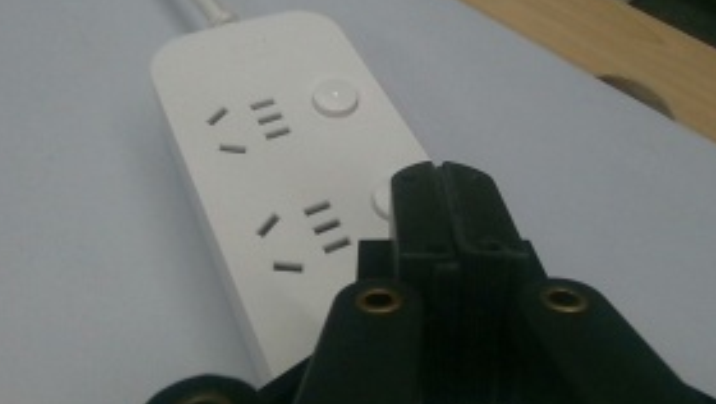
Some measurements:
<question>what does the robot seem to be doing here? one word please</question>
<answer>pressing</answer>
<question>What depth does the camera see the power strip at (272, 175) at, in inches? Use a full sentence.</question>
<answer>In camera coordinates, the power strip at (272, 175) has a depth of 6.2 in.</answer>
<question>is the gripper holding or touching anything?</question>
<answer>not holding anything, maybe touching the strip</answer>
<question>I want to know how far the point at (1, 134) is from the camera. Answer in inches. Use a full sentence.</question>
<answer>From the lens, the point at (1, 134) is about 7.7 in away.</answer>
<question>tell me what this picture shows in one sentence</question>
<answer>a black gripper with closed fingers is over a white power strip with two round buttons, on a pale surface with some wood in the corner.</answer>
